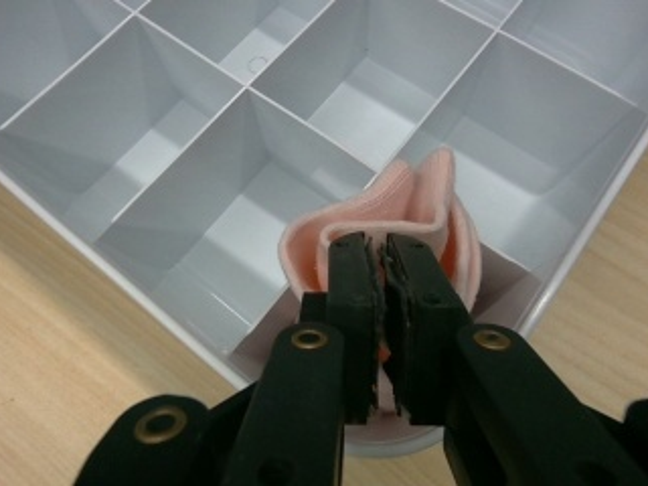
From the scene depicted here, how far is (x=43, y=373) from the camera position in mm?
191

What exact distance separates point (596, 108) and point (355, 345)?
0.509 ft

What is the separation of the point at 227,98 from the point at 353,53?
0.073 m

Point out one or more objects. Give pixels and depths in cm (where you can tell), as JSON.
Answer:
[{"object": "white divided tray", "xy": [248, 92], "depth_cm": 16.9}, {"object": "folded pink cloth", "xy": [436, 187]}]

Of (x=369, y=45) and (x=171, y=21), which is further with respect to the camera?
(x=369, y=45)

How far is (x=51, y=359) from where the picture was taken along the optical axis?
0.633 feet

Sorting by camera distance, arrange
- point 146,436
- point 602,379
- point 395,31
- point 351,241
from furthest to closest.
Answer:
point 395,31 > point 602,379 > point 351,241 > point 146,436

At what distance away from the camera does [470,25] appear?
17.7 cm

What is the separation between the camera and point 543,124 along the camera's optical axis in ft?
0.629

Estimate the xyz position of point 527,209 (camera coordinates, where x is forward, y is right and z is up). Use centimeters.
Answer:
(20.5, 9.6, 1.6)

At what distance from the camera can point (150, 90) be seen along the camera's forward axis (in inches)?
8.26

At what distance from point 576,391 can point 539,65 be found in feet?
0.438

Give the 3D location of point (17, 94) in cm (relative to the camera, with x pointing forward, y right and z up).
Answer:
(22.2, -15.2, 7.4)

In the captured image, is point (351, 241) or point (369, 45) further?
point (369, 45)

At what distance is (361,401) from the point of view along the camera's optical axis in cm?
7.8

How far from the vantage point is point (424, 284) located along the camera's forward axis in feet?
0.258

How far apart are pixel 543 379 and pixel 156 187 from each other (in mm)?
140

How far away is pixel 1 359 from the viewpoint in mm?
194
